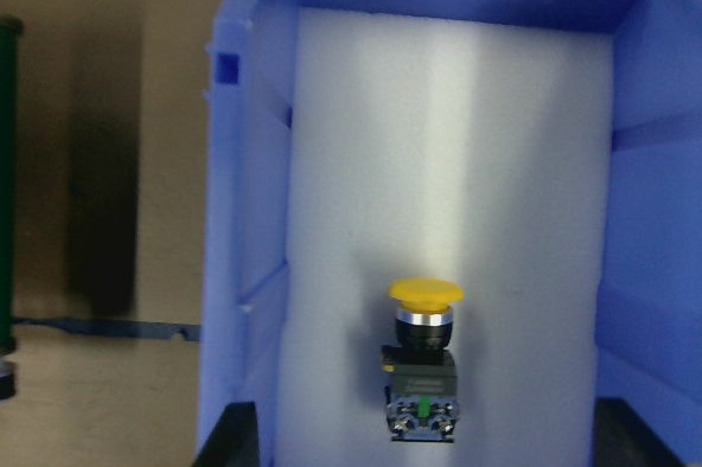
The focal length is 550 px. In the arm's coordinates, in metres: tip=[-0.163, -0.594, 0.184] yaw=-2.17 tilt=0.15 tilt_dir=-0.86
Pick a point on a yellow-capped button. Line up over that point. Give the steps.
Yellow-capped button: pixel (420, 294)
Going straight down, the gripper lands at: (397, 335)
Gap right in the picture ≈ 0.012 m
Gap up in the picture ≈ 0.020 m
Picture right, in the arm's axes = (cos(yaw), sin(yaw)) = (cos(-2.17), sin(-2.17)) = (-0.564, -0.826)
Picture up, in the arm's axes = (-sin(yaw), cos(yaw)) = (0.826, -0.564)
Move = gap right · picture right + gap up · picture up = 0.012 · (-0.564, -0.826) + 0.020 · (0.826, -0.564) = (0.010, -0.021) m
Target = tip + move = (-0.163, -0.594) + (0.010, -0.021) = (-0.153, -0.615) m
Distance to move = √(0.010² + (-0.021)²) = 0.023 m
Lined up before the move (within 0.02 m)? 0.023 ≥ 0.02, so no
